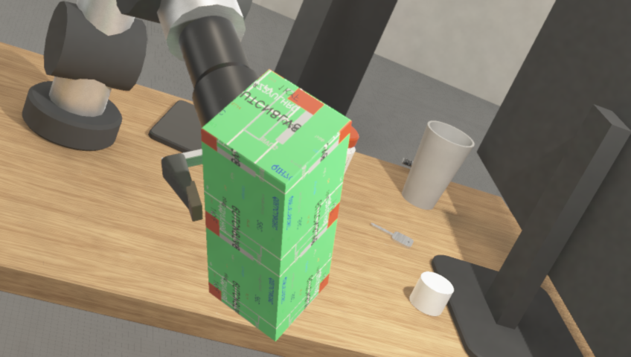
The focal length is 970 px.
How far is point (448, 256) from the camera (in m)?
1.239
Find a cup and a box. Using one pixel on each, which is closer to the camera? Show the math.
Cup: pixel (435, 163), depth ~ 133.2 cm
Box: pixel (272, 200), depth ~ 59.9 cm
Compare the depths: 59.9 < 133.2
Closer to the camera: box
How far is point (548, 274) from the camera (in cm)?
110.5
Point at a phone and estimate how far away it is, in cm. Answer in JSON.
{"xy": [178, 128], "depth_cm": 126.2}
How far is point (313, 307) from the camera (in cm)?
102.2
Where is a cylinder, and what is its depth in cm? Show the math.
Pixel: (431, 294)
Edges: (421, 312), (440, 275)
Span in pixels = sqrt((440 - 421)**2 + (312 - 275)**2) = 42 px
Actual span ~ 4.9 cm
Distance from the camera = focal length * actual span / span in pixels = 970 * 4.9 / 42 = 113.2 cm
